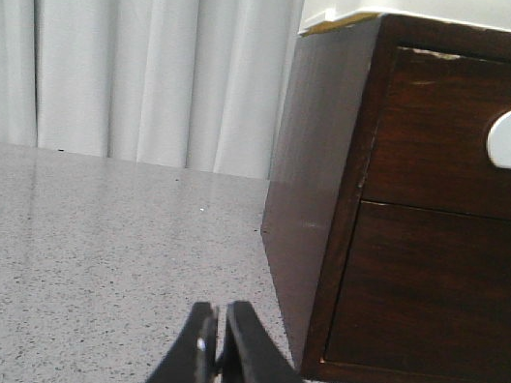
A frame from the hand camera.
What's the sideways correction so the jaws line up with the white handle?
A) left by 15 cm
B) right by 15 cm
B
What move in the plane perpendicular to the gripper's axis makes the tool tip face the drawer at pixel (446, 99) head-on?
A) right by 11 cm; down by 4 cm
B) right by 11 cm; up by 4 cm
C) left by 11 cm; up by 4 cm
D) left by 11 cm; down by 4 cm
B
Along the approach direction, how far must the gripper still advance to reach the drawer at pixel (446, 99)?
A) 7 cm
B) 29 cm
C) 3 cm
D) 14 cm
D
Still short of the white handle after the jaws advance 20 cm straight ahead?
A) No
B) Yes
A
